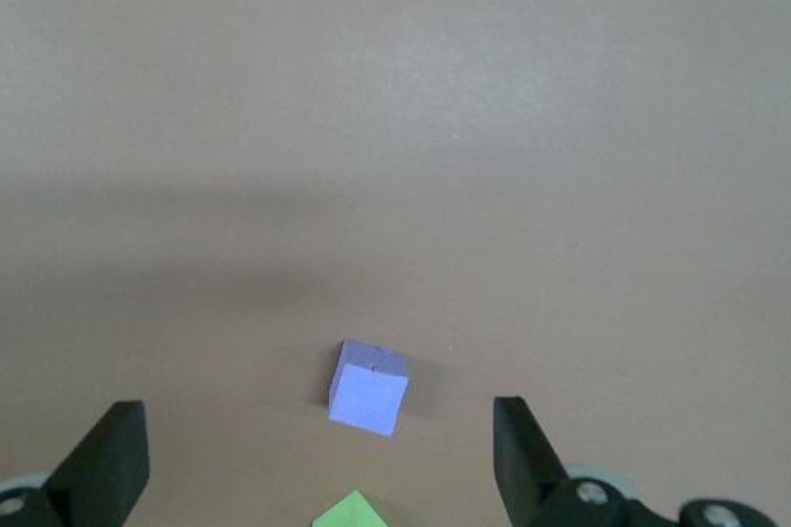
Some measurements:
What distance separates the purple block at (368, 386) from the camera?
545 mm
How should I move, left or right, to get my gripper in line with the purple block at (368, 386)?
Right
